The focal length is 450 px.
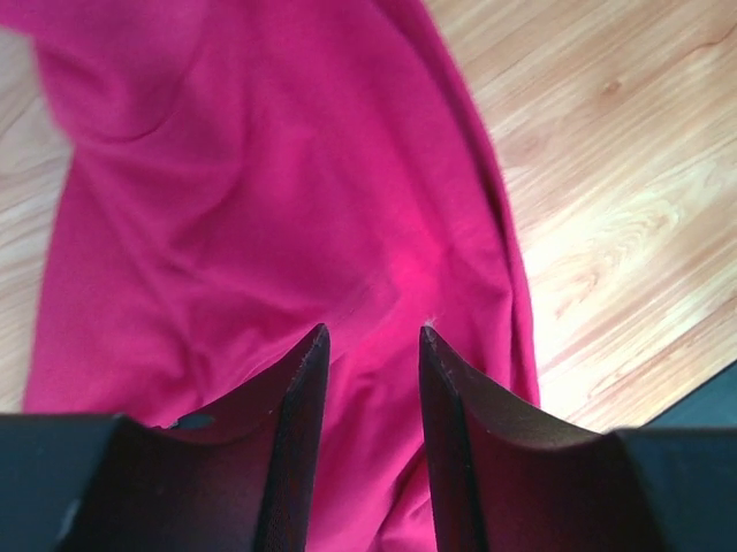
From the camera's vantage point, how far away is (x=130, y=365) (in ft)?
0.584

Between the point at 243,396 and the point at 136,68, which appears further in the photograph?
the point at 136,68

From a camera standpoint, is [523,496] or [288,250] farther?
[288,250]

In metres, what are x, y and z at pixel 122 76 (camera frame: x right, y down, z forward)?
(-0.078, -0.062, 0.137)

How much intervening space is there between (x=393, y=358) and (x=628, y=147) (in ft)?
0.517

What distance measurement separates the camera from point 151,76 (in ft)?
0.458

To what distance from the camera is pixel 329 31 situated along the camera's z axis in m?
0.154

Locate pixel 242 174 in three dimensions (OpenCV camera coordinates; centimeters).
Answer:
(-4.9, -3.9, 16.4)

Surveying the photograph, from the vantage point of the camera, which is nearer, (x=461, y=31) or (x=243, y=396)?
(x=243, y=396)

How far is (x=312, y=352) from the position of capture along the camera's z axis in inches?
4.70

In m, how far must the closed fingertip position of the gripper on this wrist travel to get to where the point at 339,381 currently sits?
0.080

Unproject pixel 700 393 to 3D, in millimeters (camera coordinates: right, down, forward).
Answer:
(253, 90, 347)

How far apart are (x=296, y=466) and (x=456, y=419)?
0.035 meters

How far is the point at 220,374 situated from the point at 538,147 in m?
0.170

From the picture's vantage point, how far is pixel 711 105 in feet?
0.739

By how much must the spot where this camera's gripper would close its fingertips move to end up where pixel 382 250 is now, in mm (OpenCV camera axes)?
(4, -33, 47)

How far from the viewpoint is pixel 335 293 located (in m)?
0.189

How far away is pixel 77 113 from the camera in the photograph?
0.138 m

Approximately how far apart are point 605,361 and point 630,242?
8.6cm

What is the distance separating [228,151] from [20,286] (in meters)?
0.093

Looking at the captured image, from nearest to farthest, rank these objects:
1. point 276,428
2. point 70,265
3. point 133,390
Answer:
point 276,428 < point 70,265 < point 133,390

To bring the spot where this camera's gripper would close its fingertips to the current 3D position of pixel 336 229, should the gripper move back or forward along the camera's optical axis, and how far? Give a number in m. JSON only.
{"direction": "forward", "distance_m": 0.035}

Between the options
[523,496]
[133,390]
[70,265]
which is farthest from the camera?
[133,390]

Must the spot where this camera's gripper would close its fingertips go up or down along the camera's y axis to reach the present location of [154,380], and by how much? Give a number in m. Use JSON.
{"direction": "down", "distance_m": 0.021}

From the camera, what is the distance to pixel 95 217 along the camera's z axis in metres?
0.159

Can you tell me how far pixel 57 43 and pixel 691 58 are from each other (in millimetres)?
257

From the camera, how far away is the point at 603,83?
0.659ft
